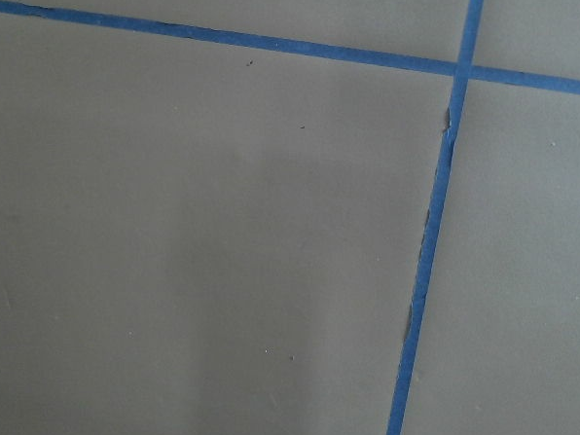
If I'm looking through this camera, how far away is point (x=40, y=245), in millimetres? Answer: 372
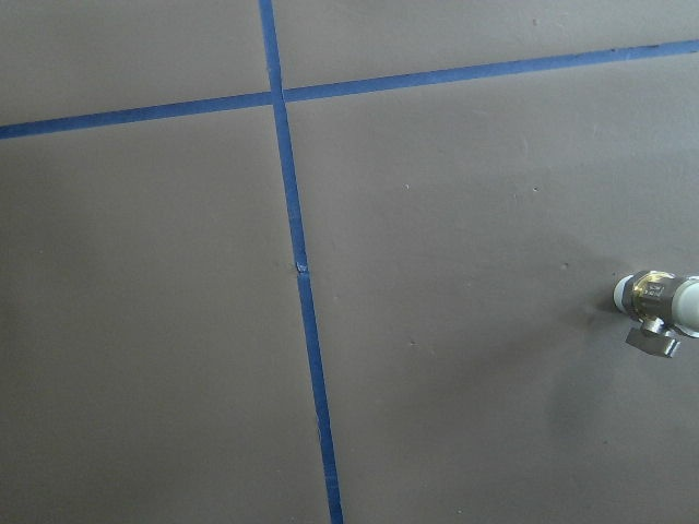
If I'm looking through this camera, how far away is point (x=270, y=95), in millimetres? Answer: 406
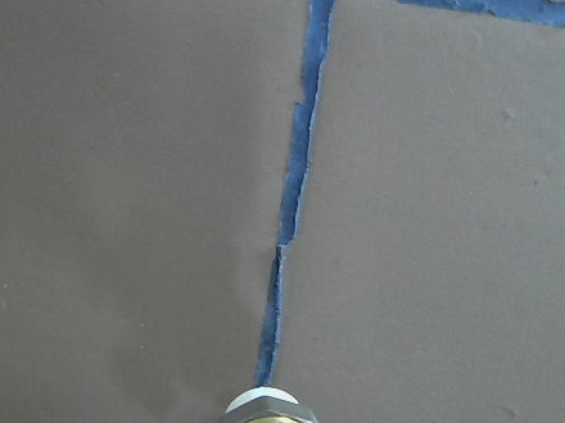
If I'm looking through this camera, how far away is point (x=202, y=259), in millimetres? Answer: 241
